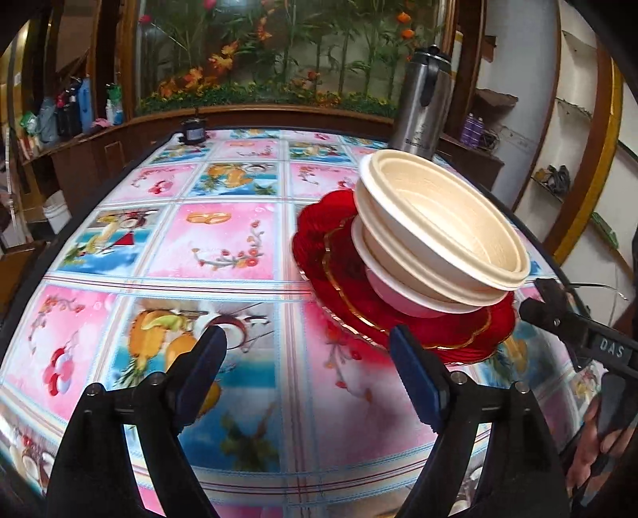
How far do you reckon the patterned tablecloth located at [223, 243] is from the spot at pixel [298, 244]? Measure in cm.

~9.7 centimeters

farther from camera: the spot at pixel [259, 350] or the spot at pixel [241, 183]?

the spot at pixel [241, 183]

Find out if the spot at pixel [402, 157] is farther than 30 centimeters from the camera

no

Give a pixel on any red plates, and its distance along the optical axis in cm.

[343, 255], 21.0 centimeters

